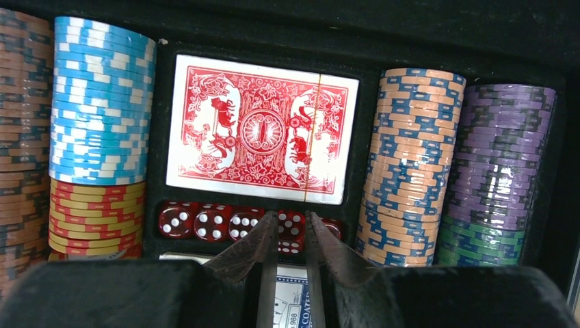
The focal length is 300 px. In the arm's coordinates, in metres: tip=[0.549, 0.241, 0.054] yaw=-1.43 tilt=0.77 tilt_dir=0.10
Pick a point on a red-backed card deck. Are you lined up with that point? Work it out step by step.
Red-backed card deck: at (262, 117)
Spot straight below the gripper: (291, 217)
Offset right in the image ≈ -0.015 m
Offset up in the image ≈ 0.052 m
Image right, in the arm's axes = (cos(yaw), sin(yaw)) = (cos(-1.43), sin(-1.43)) = (0.140, -0.990)
Image up, in the arm's axes = (-sin(yaw), cos(yaw)) = (0.990, 0.140)
Move = offset right × image right + offset up × image up = -0.015 × (0.140, -0.990) + 0.052 × (0.990, 0.140) = (0.049, 0.022) m
New position = tip + move = (0.549, 0.241) + (0.049, 0.022) = (0.598, 0.263) m
Distance to move = √(0.049² + 0.022²) = 0.054 m
Lined up (within 0.02 m)? 0.054 ≥ 0.02, so no
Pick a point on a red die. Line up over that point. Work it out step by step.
Red die: at (178, 212)
Spot straight below the gripper: (291, 217)
Offset right in the image ≈ -0.058 m
Offset up in the image ≈ 0.004 m
Image right, in the arm's axes = (cos(yaw), sin(yaw)) = (cos(-1.43), sin(-1.43)) = (0.140, -0.990)
Image up, in the arm's axes = (-sin(yaw), cos(yaw)) = (0.990, 0.140)
Move = offset right × image right + offset up × image up = -0.058 × (0.140, -0.990) + 0.004 × (0.990, 0.140) = (-0.004, 0.058) m
New position = tip + move = (0.549, 0.241) + (-0.004, 0.058) = (0.545, 0.299) m
Distance to move = √((-0.004)² + 0.058²) = 0.058 m
Lined up before moving (within 0.02 m)? 0.058 ≥ 0.02, so no
